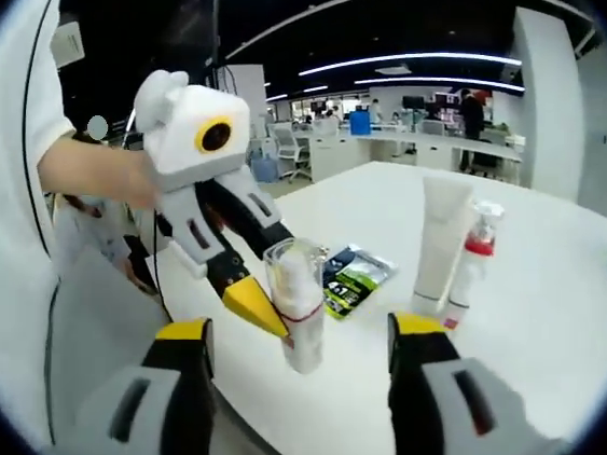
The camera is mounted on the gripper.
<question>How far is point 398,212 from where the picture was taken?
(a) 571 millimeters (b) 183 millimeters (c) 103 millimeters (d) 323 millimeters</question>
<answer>a</answer>
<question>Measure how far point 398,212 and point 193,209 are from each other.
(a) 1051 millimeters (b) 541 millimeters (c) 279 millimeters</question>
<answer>b</answer>
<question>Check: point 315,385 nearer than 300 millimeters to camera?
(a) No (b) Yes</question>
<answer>b</answer>
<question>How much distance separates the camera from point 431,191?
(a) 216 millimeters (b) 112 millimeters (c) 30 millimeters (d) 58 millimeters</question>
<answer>a</answer>
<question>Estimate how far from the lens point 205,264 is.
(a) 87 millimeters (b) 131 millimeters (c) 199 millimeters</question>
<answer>b</answer>
